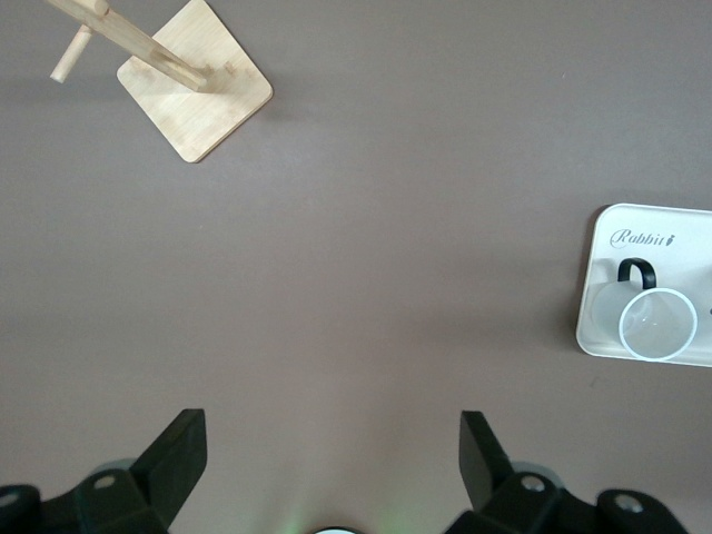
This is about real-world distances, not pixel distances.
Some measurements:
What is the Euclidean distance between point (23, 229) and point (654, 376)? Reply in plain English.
Point (654, 376) lies at a distance from point (23, 229) of about 96.6 cm.
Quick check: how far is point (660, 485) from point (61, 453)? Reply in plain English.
As the crow flies, point (660, 485) to point (61, 453) is 94.7 cm.
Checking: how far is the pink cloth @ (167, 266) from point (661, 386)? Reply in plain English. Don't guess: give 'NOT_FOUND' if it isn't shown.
NOT_FOUND
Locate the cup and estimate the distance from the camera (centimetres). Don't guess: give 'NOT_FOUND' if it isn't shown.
(656, 323), 60.7 cm
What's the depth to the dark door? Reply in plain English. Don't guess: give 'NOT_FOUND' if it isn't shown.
NOT_FOUND
